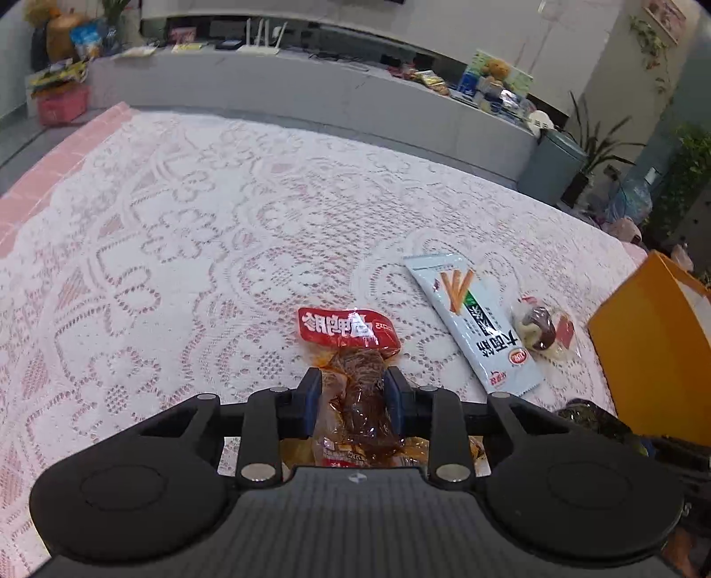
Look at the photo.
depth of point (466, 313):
250 millimeters
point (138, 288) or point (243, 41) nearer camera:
point (138, 288)
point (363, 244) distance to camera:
292 millimeters
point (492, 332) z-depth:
245 millimeters
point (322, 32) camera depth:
1322 millimeters
